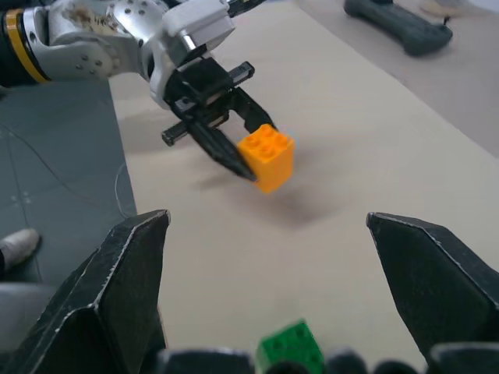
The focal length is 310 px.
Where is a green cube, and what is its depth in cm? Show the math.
Location: (290, 346)
Endpoints: (258, 346), (317, 346)
Span in the image = 317 - 258 = 59 px
Real span ≈ 3.7 cm
Depth = focal length × real span / span in the image = 310 × 3.7 / 59 = 19.4 cm
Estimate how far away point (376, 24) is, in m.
0.567
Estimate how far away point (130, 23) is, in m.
0.272
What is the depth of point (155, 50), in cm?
26.2
